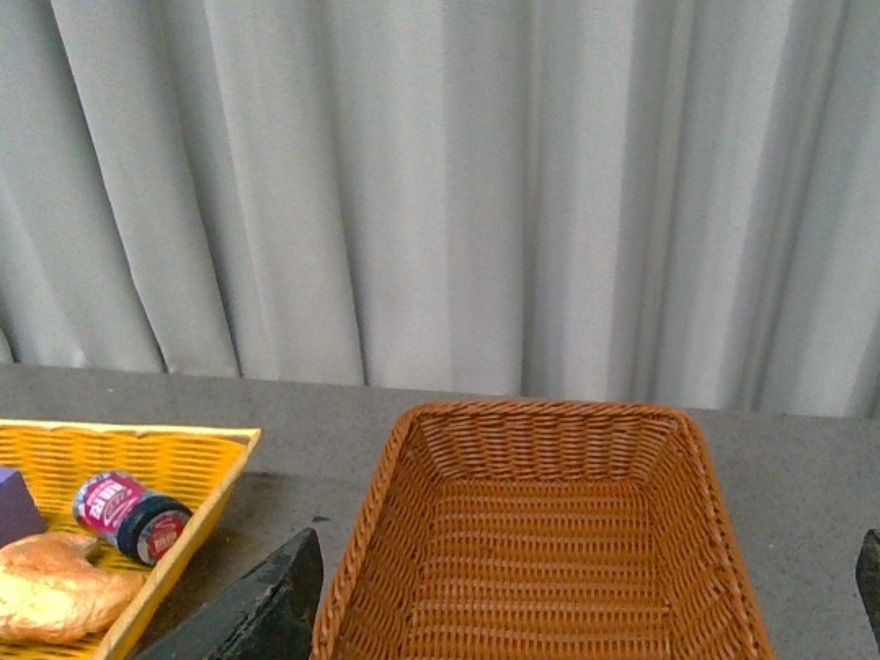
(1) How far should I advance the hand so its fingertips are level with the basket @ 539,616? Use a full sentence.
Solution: In the pointing direction, the distance still to close between the jaws and the basket @ 539,616 is 221 millimeters.
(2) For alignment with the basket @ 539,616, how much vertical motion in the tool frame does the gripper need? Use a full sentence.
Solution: Aligning the fingers with the basket @ 539,616, as seen in the wrist camera, takes a vertical move of 265 millimeters down.
